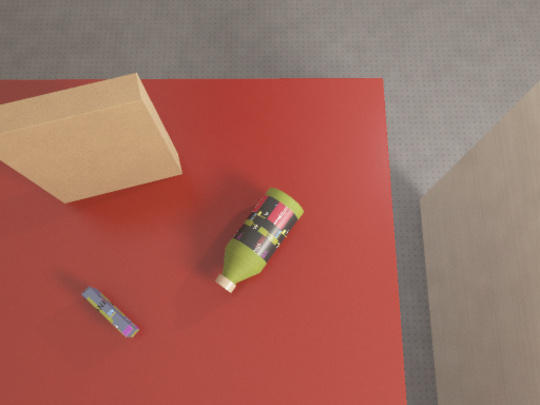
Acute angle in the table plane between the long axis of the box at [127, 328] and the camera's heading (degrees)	48
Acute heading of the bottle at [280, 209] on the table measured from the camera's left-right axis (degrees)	54
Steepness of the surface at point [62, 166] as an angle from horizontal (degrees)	90
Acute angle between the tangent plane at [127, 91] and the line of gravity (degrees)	90
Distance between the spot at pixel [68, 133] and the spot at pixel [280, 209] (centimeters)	30.5
